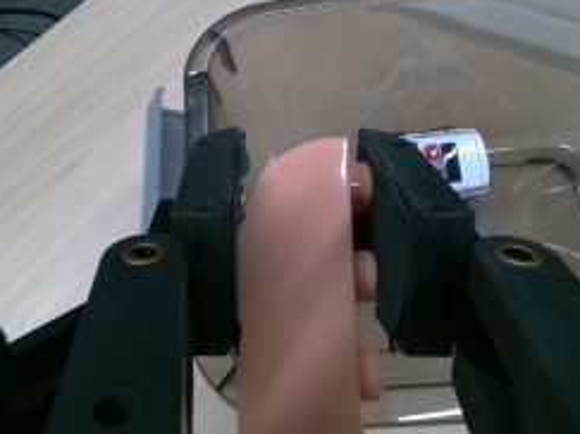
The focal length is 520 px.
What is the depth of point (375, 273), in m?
0.092
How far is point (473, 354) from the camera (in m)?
0.072
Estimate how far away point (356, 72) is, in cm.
26.3
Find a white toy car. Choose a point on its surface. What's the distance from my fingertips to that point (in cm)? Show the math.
Where the fingertips would meet: pixel (299, 182), depth ≈ 11.4 cm
White toy car: pixel (449, 146), depth ≈ 26.9 cm
Ahead = object depth − fingertip depth = 26.9 − 11.4 = 15.5 cm
Right of the fingertips ≈ 9.2 cm
Down from the fingertips ≈ -0.8 cm
Straight-line distance = √(ahead² + right² + down²) = √(15.5² + 9.2² + (-0.8)²) = 18.0 cm
